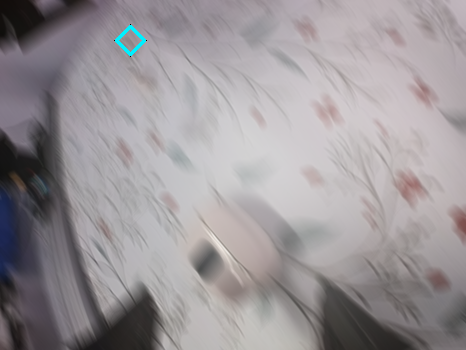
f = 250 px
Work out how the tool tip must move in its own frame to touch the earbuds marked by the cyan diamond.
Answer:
Left 5.1 inches / up 5.0 inches / forward 9.8 inches.
